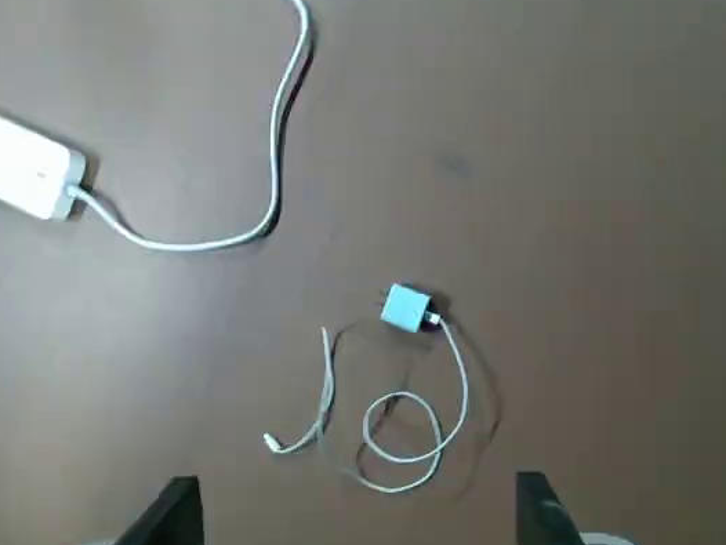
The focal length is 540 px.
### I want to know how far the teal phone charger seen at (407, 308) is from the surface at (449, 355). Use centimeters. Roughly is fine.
7

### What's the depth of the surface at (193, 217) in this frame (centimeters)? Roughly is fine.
65

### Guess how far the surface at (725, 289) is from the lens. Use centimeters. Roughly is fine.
52

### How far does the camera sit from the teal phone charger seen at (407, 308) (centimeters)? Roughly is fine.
57

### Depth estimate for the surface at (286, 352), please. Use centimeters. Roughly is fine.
62

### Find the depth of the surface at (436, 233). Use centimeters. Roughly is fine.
58

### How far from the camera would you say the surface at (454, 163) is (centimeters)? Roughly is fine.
58

